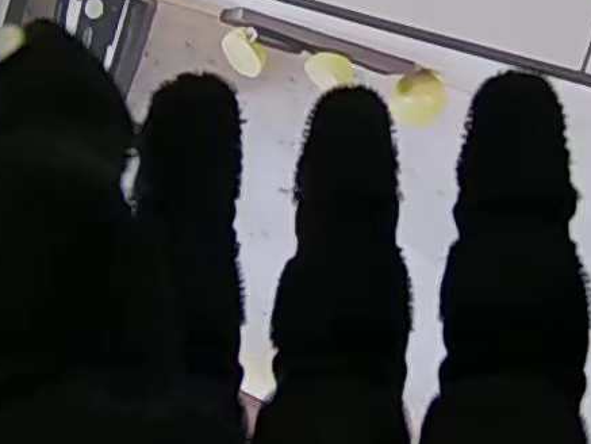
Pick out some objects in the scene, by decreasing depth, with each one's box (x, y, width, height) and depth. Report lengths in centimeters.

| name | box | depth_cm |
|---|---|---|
| yellow round object | [220, 27, 46, 52] | 61.9 |
| yellow round object | [304, 51, 52, 40] | 59.5 |
| yellow round object | [389, 69, 57, 58] | 56.8 |

